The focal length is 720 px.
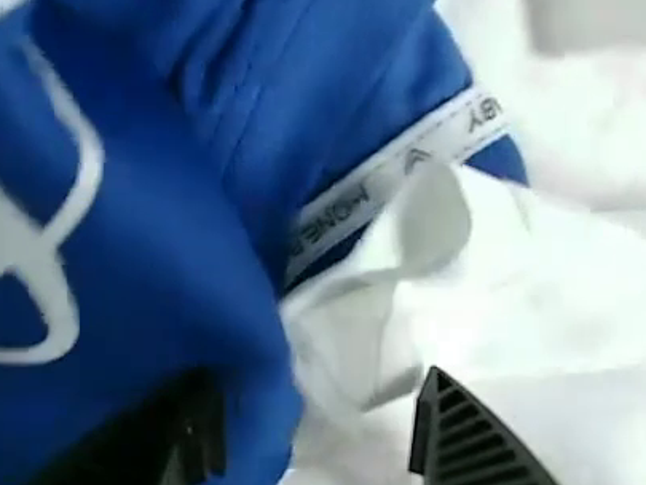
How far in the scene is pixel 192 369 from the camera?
11.8cm

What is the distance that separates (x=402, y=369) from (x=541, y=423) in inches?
1.37

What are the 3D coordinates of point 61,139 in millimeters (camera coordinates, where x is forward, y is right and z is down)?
(98, -36, -14)

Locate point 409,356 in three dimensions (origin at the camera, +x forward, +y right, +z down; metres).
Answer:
(0.141, 0.017, 0.022)

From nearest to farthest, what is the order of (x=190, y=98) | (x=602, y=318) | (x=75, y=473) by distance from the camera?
(x=75, y=473)
(x=190, y=98)
(x=602, y=318)

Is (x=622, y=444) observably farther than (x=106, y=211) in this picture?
Yes

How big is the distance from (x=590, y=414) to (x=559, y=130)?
6.0 centimetres

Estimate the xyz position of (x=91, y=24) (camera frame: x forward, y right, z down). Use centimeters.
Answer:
(11.0, -3.5, -3.3)

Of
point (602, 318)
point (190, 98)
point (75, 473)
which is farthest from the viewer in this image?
point (602, 318)

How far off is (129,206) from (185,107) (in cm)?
2.4

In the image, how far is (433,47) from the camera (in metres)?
0.129

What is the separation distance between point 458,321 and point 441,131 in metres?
0.038

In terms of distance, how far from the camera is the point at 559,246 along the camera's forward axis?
15.0 centimetres

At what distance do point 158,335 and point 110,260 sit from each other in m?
0.015

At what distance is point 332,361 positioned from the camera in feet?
0.466

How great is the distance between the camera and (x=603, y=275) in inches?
6.09

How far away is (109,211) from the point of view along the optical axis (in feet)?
0.338

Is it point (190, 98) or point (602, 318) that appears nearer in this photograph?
point (190, 98)

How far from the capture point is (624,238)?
0.504 feet

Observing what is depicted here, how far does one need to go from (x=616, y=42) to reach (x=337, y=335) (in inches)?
3.05

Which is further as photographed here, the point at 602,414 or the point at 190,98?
the point at 602,414

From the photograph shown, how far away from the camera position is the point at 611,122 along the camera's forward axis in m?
0.153

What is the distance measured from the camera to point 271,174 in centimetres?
12.8
